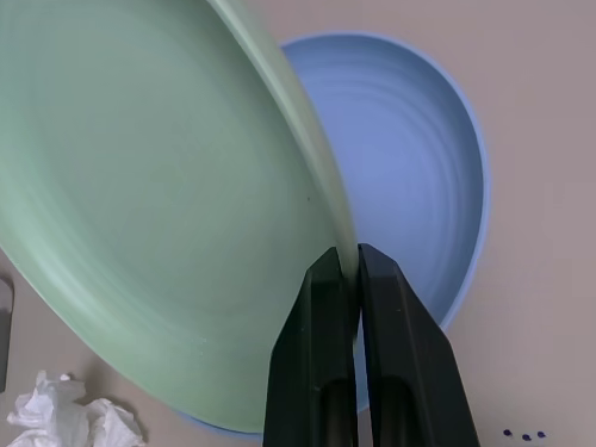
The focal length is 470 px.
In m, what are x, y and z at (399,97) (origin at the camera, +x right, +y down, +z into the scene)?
(0.050, -0.062, 0.231)

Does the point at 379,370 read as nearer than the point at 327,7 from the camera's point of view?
Yes

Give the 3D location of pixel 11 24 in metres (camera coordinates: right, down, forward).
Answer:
(-0.088, -0.061, 0.148)

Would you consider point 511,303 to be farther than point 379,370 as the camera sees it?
Yes

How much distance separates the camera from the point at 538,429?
0.521 ft

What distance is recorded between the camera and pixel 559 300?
172 mm

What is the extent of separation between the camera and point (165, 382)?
19.0 centimetres

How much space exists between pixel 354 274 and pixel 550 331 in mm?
101

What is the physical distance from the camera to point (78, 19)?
0.14 m

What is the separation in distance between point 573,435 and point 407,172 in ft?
0.41

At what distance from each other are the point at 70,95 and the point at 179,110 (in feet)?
0.14

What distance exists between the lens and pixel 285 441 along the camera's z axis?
0.07m

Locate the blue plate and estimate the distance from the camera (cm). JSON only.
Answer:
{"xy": [408, 168], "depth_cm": 21.8}

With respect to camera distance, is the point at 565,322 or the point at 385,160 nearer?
the point at 565,322

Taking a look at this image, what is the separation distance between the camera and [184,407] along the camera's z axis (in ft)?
0.61

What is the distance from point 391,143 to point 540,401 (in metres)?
0.13

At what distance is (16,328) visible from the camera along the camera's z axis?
32.5 cm

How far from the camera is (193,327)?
18.7 cm
